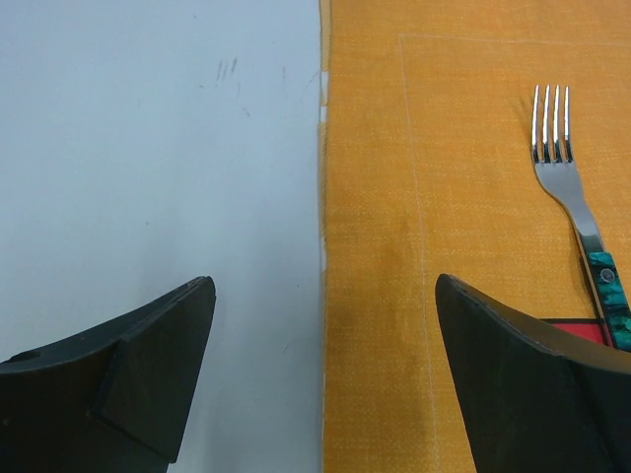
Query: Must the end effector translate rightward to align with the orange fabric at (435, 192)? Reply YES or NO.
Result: YES
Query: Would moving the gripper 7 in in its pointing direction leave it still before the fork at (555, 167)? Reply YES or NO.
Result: NO
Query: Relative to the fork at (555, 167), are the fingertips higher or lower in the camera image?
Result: lower
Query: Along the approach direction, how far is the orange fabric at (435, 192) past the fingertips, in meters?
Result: approximately 0.072 m
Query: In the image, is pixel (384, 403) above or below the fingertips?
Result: below
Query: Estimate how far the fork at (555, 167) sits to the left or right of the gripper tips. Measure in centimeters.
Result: 13.2 cm to the right
